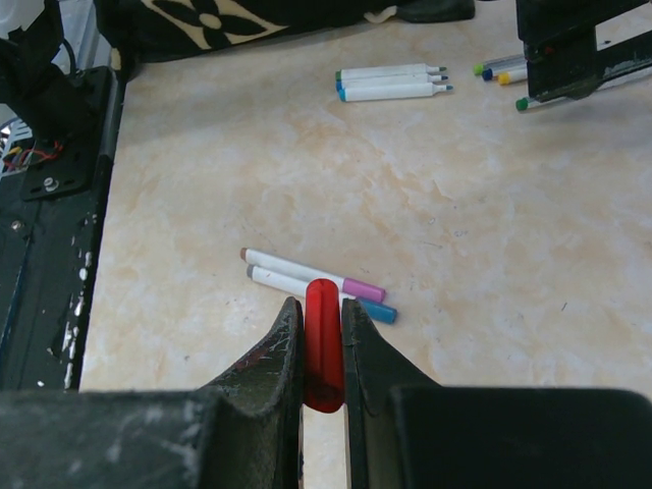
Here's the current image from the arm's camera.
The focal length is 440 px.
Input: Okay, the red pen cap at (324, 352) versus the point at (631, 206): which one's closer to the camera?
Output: the red pen cap at (324, 352)
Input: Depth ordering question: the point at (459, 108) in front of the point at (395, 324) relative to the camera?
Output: no
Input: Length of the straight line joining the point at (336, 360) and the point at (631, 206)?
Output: 32.1 cm
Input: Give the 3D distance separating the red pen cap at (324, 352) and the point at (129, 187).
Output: 38.7 cm
